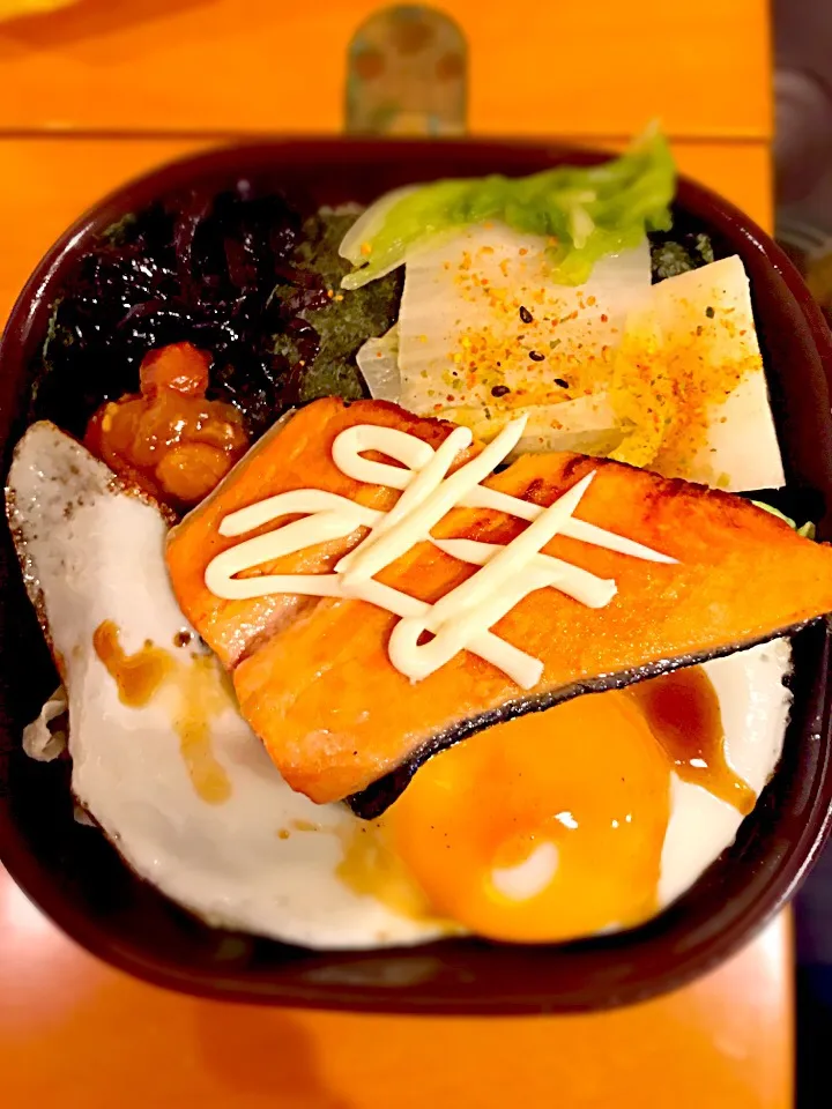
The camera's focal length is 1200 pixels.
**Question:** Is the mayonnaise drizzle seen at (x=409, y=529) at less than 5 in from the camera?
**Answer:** No.

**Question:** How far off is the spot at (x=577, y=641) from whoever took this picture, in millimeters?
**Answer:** 219 mm.

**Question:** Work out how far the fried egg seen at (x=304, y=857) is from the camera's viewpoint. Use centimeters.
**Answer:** 22.9 cm.

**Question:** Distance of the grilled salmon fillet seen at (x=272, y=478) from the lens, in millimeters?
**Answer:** 232 mm.

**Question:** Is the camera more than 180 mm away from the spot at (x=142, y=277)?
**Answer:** Yes.

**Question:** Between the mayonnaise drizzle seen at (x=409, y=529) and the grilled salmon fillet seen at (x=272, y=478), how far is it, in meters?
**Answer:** 0.030 m.

